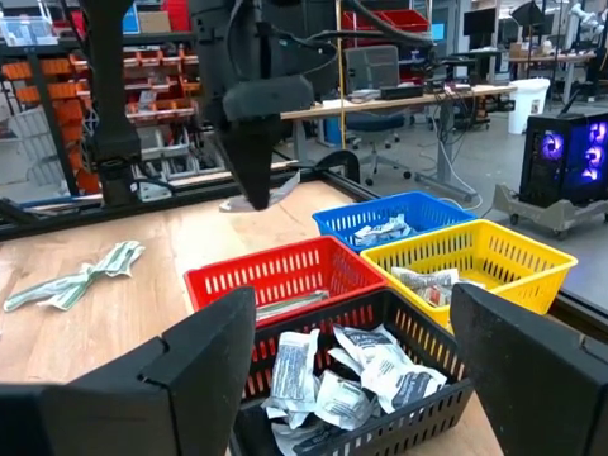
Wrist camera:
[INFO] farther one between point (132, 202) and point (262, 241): point (132, 202)
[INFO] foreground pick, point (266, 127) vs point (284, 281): point (266, 127)
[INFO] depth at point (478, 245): 42.6 centimeters
